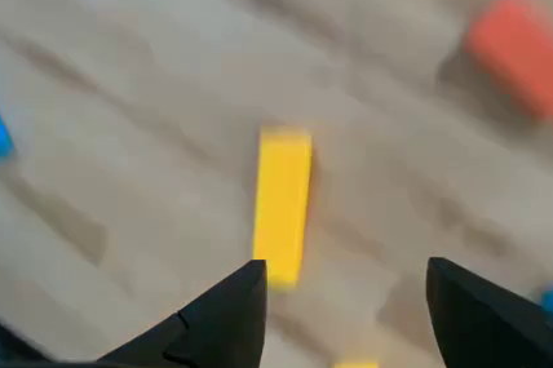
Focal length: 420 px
Q: If a detector's box slid from the red block at pixel (532, 52) onto the yellow bar by mistake, did it slide right or left?
A: left
Q: Relative to the red block at pixel (532, 52), does the gripper go away from or toward it when sliding slightly right in the camera's view?
A: toward
Q: In a NumPy image array indexed as img[row, col] with row 0 at the top, is the row index of the red block at pixel (532, 52) larger than that of the yellow bar?
A: no
